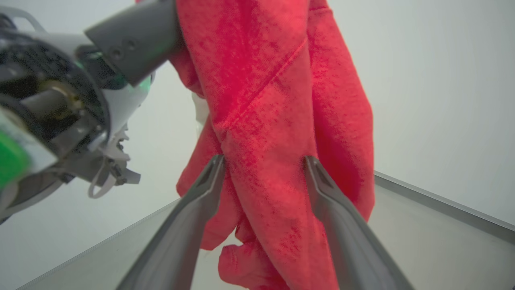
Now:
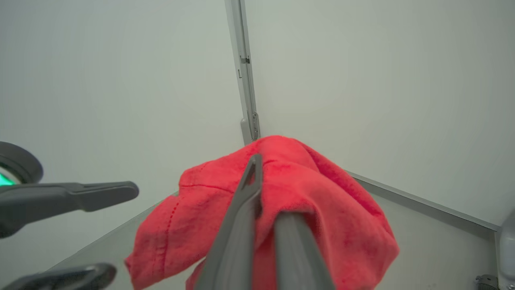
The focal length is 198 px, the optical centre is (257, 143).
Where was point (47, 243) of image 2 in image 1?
[77, 224]
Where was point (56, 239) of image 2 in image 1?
[85, 220]
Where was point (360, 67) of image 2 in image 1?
[388, 65]
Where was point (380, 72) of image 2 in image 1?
[409, 70]
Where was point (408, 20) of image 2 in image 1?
[441, 17]
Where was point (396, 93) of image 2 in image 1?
[425, 92]
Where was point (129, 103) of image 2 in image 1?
[158, 93]
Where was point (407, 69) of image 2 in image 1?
[438, 68]
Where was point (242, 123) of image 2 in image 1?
hidden
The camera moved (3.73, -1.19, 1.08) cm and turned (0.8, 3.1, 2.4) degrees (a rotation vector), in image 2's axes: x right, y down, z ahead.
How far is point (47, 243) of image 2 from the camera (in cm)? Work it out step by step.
Same point in image 1: (77, 224)
Lens distortion: too large to triangulate
Depth ≈ 54.6 cm
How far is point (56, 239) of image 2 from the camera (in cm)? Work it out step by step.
Same point in image 1: (85, 220)
Lens distortion: too large to triangulate
Depth ≈ 55.9 cm
